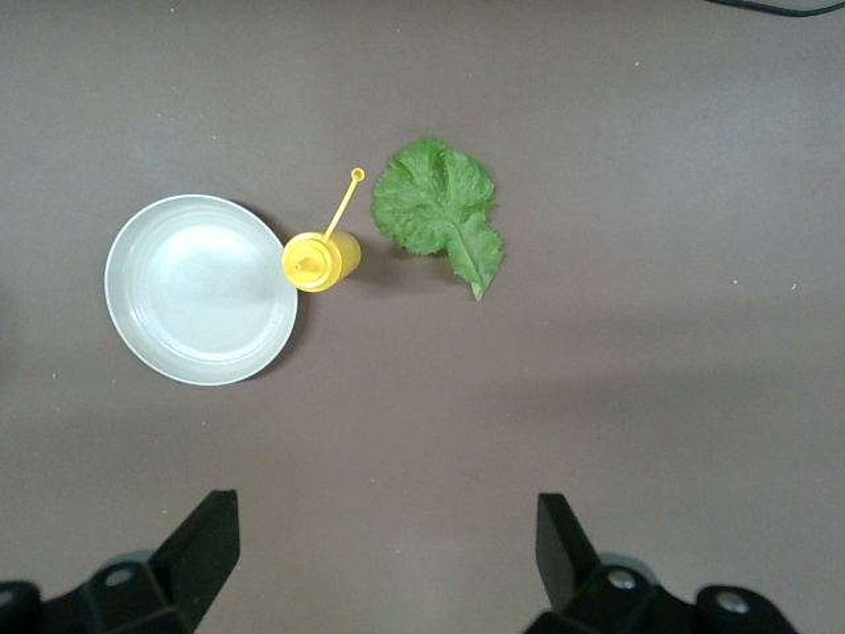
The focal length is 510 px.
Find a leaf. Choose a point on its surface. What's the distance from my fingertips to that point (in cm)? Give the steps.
Where the fingertips would meet: at (392, 505), depth: about 16.4 cm
Leaf: at (432, 194), depth: about 51.4 cm
Ahead = object depth - fingertip depth = 51.4 - 16.4 = 35.0 cm
Right of the fingertips: about 1.8 cm
Down from the fingertips: about -18.5 cm
Total distance = sqrt(ahead^2 + right^2 + down^2) = sqrt(35.0^2 + 1.8^2 + (-18.5)^2) = 39.6 cm
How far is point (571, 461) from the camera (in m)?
0.584
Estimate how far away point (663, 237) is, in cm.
53.9
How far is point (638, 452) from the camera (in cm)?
58.2
